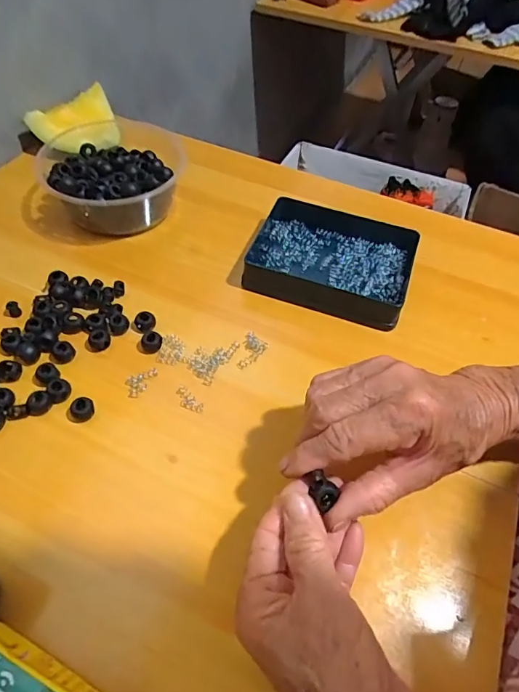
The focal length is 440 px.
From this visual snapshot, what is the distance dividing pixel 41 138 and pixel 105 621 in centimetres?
50.6

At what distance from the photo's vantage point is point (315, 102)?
1.331m

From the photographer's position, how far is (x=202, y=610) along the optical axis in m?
0.264

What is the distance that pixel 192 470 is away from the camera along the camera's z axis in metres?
0.316

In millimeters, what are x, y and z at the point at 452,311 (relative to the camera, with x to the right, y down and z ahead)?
(180, -32, 420)

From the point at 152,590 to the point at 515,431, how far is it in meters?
0.245

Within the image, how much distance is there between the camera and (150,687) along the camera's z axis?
24.0cm

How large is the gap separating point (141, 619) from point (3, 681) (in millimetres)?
75

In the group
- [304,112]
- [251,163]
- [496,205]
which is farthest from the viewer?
[304,112]

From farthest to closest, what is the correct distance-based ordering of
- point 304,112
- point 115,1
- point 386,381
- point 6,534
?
point 304,112
point 115,1
point 6,534
point 386,381

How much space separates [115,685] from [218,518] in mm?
104

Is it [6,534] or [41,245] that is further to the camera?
[41,245]

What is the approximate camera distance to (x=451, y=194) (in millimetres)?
966

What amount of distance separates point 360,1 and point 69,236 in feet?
2.833

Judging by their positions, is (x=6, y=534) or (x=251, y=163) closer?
(x=6, y=534)

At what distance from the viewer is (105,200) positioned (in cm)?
40.4

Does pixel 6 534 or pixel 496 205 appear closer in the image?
pixel 6 534

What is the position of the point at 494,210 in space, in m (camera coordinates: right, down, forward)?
(0.491, -0.282, 0.945)

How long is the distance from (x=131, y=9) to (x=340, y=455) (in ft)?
2.505

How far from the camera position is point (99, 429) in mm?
330

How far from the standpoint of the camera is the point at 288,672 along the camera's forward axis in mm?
191

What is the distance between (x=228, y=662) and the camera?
24.9 cm

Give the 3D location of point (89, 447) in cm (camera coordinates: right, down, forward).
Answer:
(-12.5, 7.5, 32.0)
